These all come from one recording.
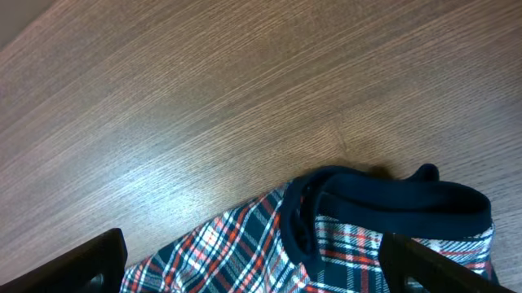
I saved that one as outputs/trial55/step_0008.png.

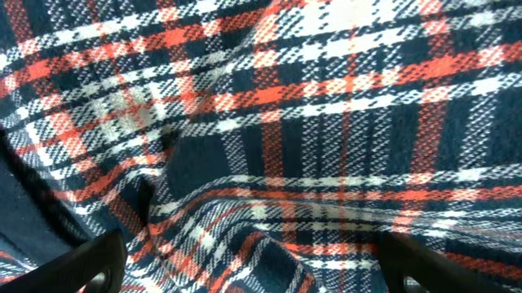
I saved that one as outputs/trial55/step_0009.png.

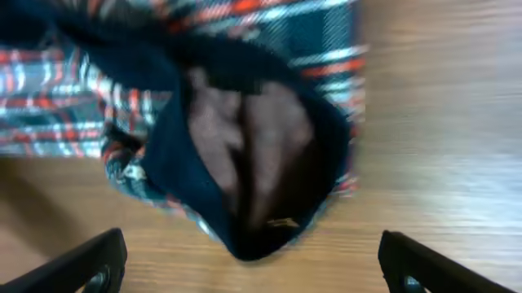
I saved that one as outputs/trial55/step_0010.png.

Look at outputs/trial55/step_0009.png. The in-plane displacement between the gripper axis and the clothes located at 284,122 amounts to 0.8 centimeters right and 4.6 centimeters up.
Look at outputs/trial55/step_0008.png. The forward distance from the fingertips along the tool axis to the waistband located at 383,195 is 9.5 centimeters.
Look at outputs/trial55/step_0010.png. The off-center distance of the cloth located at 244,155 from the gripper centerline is 1.0 centimeters left.
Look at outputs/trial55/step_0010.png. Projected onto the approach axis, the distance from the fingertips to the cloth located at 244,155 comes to 8.4 centimeters.
